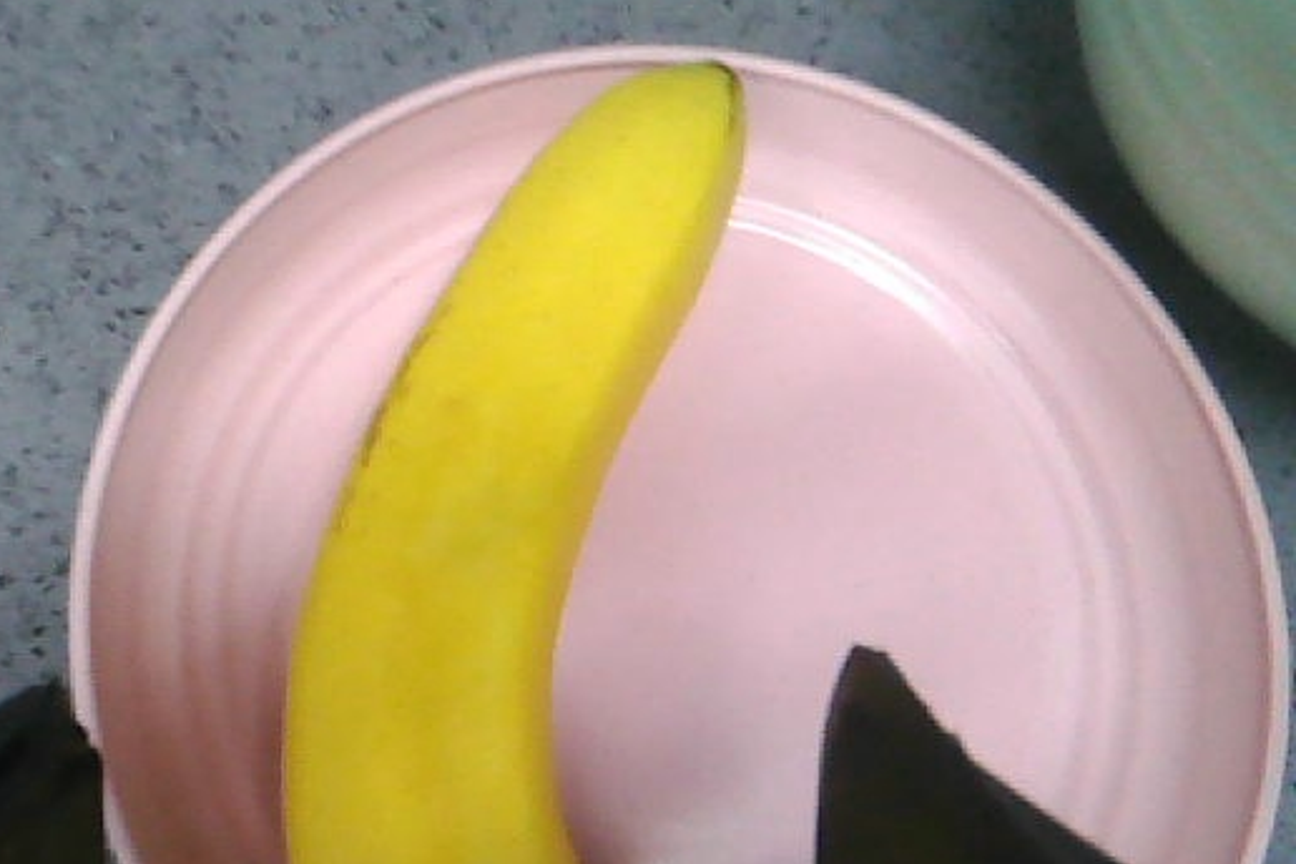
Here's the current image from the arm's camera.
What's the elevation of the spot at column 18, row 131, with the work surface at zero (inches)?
Approximately 0.0 inches.

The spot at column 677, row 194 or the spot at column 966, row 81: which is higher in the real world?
The spot at column 677, row 194.

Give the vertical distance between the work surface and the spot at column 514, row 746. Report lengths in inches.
Approximately 1.7 inches.

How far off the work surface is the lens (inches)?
Approximately 8.5 inches.

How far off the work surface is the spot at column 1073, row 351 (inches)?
Approximately 0.7 inches.

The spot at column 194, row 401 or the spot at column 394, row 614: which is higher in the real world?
The spot at column 394, row 614.

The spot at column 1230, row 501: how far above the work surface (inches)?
Approximately 0.9 inches.

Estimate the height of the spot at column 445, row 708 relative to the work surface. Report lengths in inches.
Approximately 1.9 inches.

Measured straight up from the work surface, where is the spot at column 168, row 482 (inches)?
Approximately 0.9 inches.

